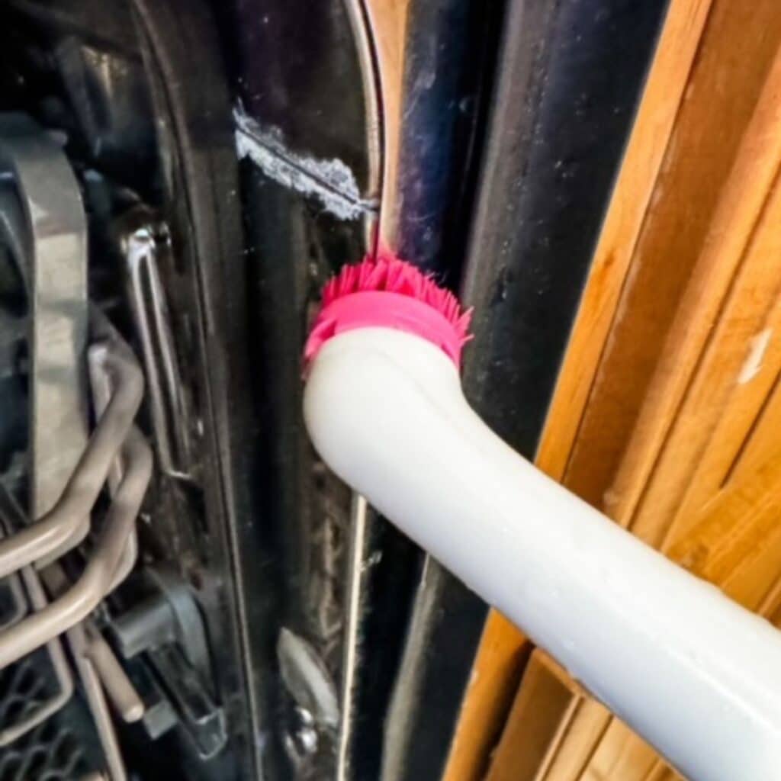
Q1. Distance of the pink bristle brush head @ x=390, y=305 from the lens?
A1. 31.6 centimeters.

